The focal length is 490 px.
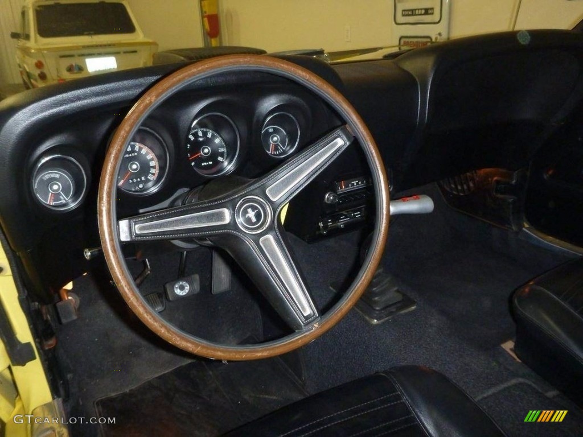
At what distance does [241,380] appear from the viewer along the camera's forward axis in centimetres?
181

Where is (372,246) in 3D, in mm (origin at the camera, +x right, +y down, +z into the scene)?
(177, 62, 1068)

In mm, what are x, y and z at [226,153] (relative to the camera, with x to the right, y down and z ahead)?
(-174, -173, 1307)

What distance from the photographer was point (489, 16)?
3.05m

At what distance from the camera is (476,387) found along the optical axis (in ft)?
4.79

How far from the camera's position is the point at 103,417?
169cm

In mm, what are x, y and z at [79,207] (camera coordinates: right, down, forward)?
(-513, -27, 1187)

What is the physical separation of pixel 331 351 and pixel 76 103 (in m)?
1.13

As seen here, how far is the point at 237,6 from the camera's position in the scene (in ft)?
21.5

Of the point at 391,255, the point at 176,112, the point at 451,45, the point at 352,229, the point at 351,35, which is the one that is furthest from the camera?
the point at 351,35

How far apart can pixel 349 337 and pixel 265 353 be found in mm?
753

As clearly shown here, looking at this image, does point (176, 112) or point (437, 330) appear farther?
point (437, 330)

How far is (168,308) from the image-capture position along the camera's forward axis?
194cm

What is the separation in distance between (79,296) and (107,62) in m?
5.12

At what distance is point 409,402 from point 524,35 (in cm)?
119

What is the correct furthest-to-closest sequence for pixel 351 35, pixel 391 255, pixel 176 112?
1. pixel 351 35
2. pixel 391 255
3. pixel 176 112

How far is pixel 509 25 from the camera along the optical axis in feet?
9.50

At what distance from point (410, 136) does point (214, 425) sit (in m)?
1.17

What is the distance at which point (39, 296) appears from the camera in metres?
1.25

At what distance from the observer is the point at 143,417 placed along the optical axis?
1.69m

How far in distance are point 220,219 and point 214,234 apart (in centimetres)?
4

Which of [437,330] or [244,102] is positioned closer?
[244,102]
